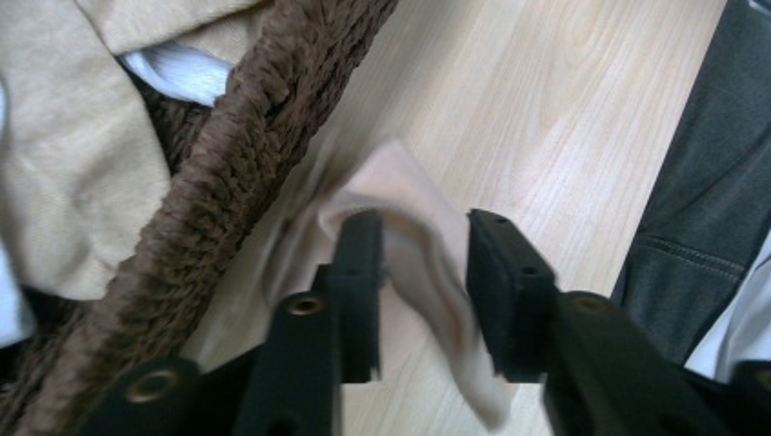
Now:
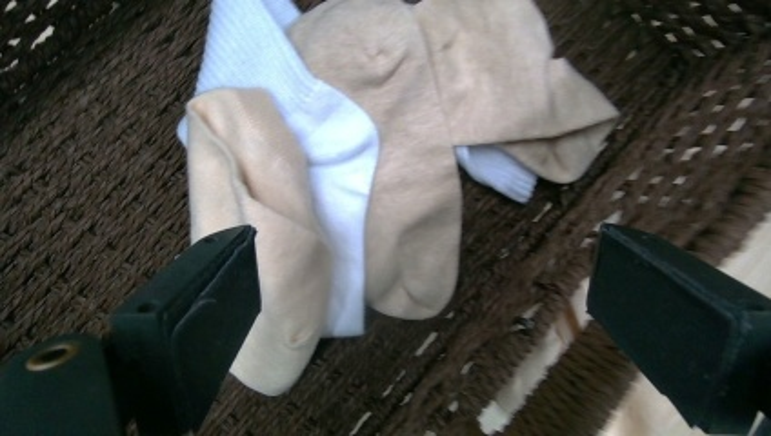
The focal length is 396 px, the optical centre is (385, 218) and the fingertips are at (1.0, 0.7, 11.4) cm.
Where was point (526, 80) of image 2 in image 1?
out of view
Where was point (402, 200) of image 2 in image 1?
[71, 145]
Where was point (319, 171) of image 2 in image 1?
out of view
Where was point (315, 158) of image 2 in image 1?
out of view
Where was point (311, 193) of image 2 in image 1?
out of view
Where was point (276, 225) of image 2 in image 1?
out of view
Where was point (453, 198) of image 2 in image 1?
[138, 126]
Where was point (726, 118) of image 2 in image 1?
out of view
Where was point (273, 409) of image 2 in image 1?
out of view
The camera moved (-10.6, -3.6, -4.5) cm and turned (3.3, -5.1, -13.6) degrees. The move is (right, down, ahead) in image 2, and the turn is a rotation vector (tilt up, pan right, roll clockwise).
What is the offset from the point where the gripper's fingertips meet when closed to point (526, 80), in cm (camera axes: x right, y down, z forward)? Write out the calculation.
Same point in image 1: out of view, so can't triangulate
Depth by eye: about 19.3 cm
Right of the camera = (x - centre x) * depth / focal length = (526 - 385) * 19.3 / 396 = 6.9 cm
Down from the camera = (y - centre y) * depth / focal length = (80 - 218) * 19.3 / 396 = -6.7 cm
Offset = (right, down, depth) - fingertips = (6.9, -6.7, 19.3) - (1.0, 0.7, 11.4) = (5.9, -7.4, 7.9) cm
Is that point where the fingertips would close? no
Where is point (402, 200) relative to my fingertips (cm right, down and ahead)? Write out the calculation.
Same point in image 1: (71, 145)
Lens distortion: small
Without the rotation = (71, 145) rotated by (-3.3, 5.1, 13.6) degrees = (149, 109)
Shift in x = 149 - 402 = -253 px
Pixels from centre = 149 - 385 = -236 px
Depth = (focal length * move right - pixels from centre * move ahead) / shift = (396 * (-10.6) - (-236) * (-4.5)) / (-253) = (-4197.6 - 1062) / (-253) = -5259.6 / (-253) = 20.8 cm
Right of the camera = (x - centre x) * depth / focal length = (402 - 385) * 20.8 / 396 = 0.9 cm
Down from the camera = (y - centre y) * depth / focal length = (200 - 218) * 20.8 / 396 = -0.9 cm
Offset = (right, down, depth) - fingertips = (0.9, -0.9, 20.8) - (1.0, 0.7, 11.4) = (-0.1, -1.6, 9.4) cm
Is that point where the fingertips would close? no
